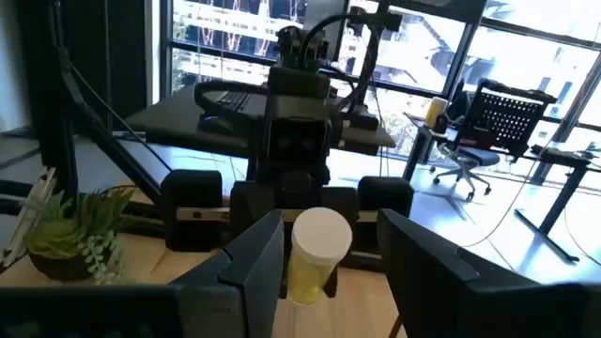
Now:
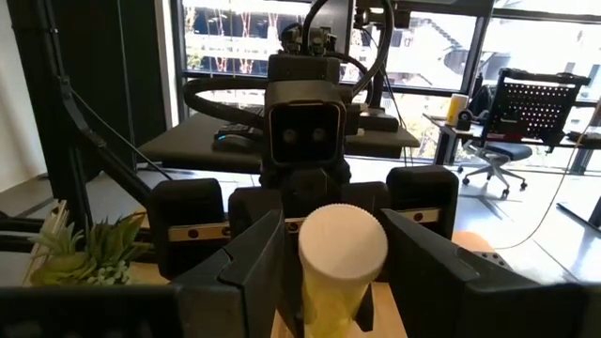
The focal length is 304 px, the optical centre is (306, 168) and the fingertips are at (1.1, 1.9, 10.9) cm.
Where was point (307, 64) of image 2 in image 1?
[303, 80]
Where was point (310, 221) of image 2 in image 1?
[300, 222]
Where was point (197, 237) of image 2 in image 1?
[200, 217]
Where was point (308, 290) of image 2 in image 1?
[293, 266]
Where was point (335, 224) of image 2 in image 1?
[319, 224]
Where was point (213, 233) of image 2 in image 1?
[213, 215]
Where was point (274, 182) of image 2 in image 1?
[266, 179]
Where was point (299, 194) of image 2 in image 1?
[286, 190]
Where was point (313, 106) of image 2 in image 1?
[305, 121]
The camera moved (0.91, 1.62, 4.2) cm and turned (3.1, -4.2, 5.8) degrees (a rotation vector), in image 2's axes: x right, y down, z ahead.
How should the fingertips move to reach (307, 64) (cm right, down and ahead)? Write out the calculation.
Match in image 1: (303, 80)
Lens distortion: small
Corrected for the turn = (303, 80) rotated by (-3.1, 4.2, -5.8) degrees = (317, 97)
Parallax in y = 97 − 64 = 33 px
Pixels from centre = 97 − 168 = -71 px
Depth = (focal length × move down − pixels from centre × move ahead) / parallax = (304 × 1.62 − (-71) × 4.2) / 33 = (492.48 − (-298.2)) / 33 = 790.68 / 33 = 24.0 cm
Right of the camera = (x − centre x) × depth / focal length = (307 − 306) × 24.0 / 304 = 0.1 cm
Down from the camera = (y − centre y) × depth / focal length = (64 − 168) × 24.0 / 304 = -8.2 cm
From the fingertips = (right, down, depth) − fingertips = (0.1, -8.2, 24.0) − (1.1, 1.9, 10.9) = (-1.0, -10.1, 13.1) cm
Would the fingertips close on that exact spot? no
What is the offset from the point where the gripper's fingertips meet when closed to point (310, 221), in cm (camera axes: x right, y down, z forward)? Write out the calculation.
Match in image 1: (300, 222)
Lens distortion: small
Corrected for the turn = (300, 222) rotated by (-3.1, 4.2, -5.8) degrees = (329, 238)
Parallax in x = 329 − 310 = 19 px
Pixels from centre = 329 − 306 = 23 px
Depth = (focal length × move right − pixels from centre × move ahead) / parallax = (304 × 0.91 − 23 × 4.2) / 19 = (276.64 − 96.6) / 19 = 180.04 / 19 = 9.5 cm
Right of the camera = (x − centre x) × depth / focal length = (310 − 306) × 9.5 / 304 = 0.1 cm
Down from the camera = (y − centre y) × depth / focal length = (221 − 168) × 9.5 / 304 = 1.7 cm
From the fingertips = (right, down, depth) − fingertips = (0.1, 1.7, 9.5) − (1.1, 1.9, 10.9) = (-1.0, -0.2, -1.4) cm
Would the fingertips close on that exact spot? yes
